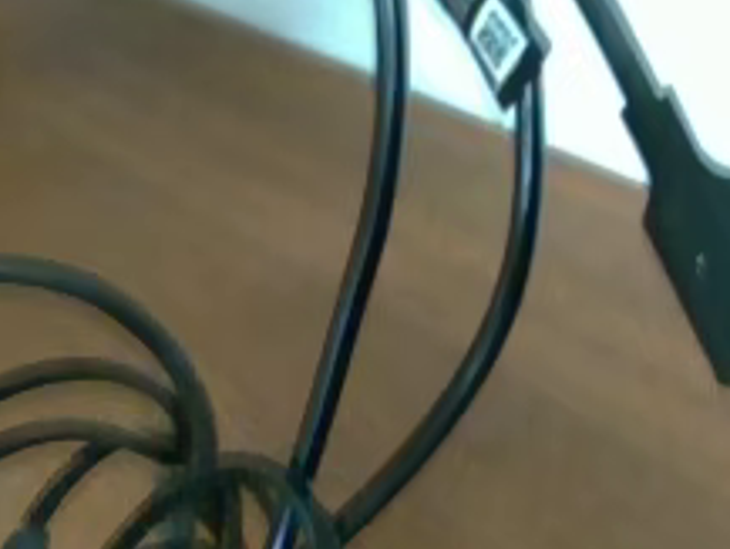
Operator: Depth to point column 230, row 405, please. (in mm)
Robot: About 489mm
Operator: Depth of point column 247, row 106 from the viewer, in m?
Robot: About 0.683m
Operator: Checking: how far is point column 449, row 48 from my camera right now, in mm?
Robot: About 632mm
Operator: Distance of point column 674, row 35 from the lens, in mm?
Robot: About 515mm
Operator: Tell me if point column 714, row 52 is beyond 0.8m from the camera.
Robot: No
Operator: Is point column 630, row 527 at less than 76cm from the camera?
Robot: Yes
